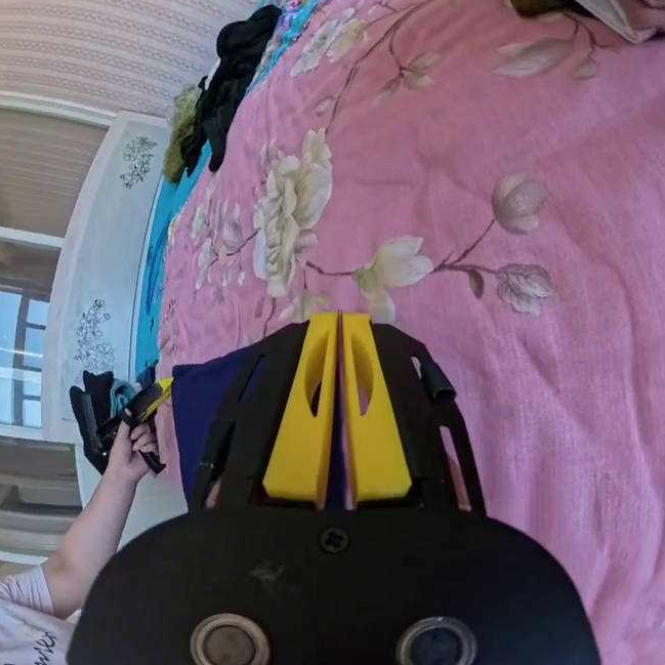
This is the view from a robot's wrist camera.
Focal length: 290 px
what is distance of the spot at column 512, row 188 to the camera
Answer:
~11 cm.
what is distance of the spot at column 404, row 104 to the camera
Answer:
~16 cm.
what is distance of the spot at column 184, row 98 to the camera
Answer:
~83 cm.
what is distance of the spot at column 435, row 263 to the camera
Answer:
~14 cm.
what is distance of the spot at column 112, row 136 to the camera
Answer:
~113 cm.
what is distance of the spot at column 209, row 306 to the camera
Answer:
~43 cm.
